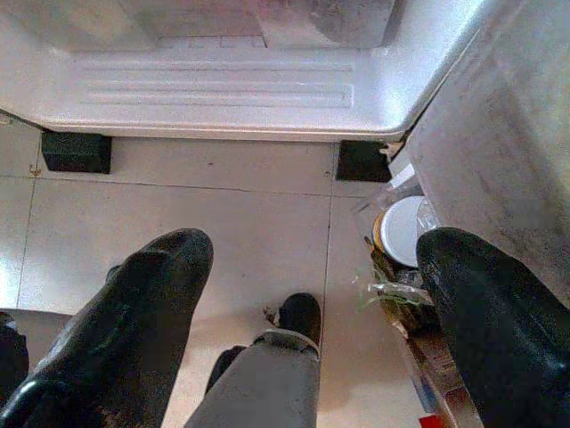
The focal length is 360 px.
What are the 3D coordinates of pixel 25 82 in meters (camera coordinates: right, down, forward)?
(-0.398, -0.199, 0.549)

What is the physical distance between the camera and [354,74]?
1.689 ft

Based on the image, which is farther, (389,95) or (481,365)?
(389,95)

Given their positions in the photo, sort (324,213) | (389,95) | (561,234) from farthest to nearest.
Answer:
(324,213), (389,95), (561,234)

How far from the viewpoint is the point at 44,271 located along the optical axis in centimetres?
66.5

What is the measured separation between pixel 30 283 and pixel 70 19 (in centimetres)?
46.9

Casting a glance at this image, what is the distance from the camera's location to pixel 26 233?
0.674 m

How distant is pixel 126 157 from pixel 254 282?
1.061 feet

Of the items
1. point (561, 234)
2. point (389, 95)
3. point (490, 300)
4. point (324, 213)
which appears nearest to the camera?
point (490, 300)

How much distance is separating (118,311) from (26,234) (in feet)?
2.508

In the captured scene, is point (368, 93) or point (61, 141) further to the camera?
point (61, 141)

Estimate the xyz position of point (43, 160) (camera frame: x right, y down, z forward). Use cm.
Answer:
(-45.5, -9.8, 67.4)

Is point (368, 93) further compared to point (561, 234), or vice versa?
point (368, 93)

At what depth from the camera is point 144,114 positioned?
1.853ft

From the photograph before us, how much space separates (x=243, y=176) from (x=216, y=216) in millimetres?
84

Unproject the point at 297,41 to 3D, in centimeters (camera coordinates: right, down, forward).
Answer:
(1.8, -24.3, 51.1)

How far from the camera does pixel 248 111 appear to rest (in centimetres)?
54.0

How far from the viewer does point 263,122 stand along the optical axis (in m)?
0.542

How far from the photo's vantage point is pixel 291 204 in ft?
2.033

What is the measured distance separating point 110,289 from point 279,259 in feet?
1.837

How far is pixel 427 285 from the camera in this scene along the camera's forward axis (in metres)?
0.101

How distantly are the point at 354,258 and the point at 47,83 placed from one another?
57.4 cm

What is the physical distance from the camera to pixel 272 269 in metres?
0.624
